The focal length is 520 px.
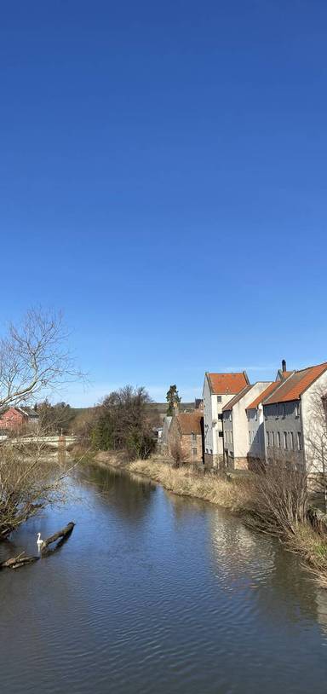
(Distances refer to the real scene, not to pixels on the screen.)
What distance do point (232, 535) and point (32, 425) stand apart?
9.89 metres

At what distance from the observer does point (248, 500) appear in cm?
2514

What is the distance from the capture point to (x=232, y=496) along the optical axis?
28.7 metres

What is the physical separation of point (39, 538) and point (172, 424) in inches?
1498

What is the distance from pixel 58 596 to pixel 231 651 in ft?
19.9

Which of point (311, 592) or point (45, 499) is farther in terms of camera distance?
point (45, 499)

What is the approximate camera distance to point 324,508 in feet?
70.4

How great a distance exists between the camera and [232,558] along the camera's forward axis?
1895 centimetres

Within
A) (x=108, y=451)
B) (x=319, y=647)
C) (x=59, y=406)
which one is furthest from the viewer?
(x=108, y=451)

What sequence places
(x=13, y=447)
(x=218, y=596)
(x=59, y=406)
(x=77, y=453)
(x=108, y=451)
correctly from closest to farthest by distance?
(x=218, y=596), (x=13, y=447), (x=59, y=406), (x=77, y=453), (x=108, y=451)

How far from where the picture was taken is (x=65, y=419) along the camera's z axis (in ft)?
74.7

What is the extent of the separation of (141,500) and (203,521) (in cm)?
890

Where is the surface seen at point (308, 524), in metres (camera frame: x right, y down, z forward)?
(5.54, 6.78, 19.78)

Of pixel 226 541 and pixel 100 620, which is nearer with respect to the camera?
pixel 100 620

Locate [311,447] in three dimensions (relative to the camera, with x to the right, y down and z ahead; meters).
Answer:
(8.07, 5.46, 28.28)

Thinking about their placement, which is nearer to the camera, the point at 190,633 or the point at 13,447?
the point at 190,633

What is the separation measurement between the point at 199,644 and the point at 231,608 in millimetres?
2370

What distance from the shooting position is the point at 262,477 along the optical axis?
22.3m

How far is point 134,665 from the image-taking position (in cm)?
1093

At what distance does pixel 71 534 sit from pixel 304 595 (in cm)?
1220

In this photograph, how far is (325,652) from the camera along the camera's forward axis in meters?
11.2

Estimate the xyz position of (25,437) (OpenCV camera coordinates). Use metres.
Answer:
(-5.77, 3.78, 21.59)

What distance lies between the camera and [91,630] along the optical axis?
12.8m
